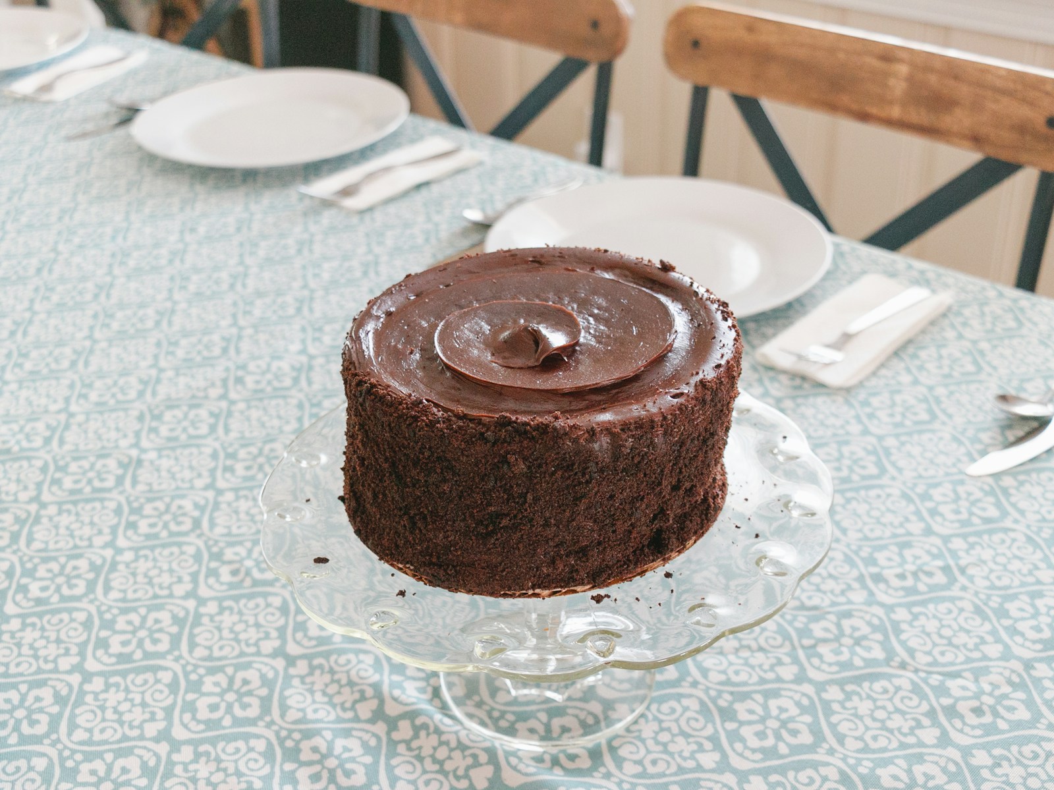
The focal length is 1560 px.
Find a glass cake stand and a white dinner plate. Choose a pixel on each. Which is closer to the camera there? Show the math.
Glass cake stand: pixel (560, 635), depth ≈ 80.1 cm
White dinner plate: pixel (684, 234), depth ≈ 120.1 cm
Depths: 80.1 < 120.1
Closer to the camera: glass cake stand
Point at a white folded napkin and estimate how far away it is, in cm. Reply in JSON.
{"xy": [860, 344], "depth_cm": 107.1}
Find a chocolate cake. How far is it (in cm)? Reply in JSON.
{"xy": [539, 419], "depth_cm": 77.5}
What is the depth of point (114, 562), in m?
0.920
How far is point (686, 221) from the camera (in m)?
1.221
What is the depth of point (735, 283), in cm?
113.2
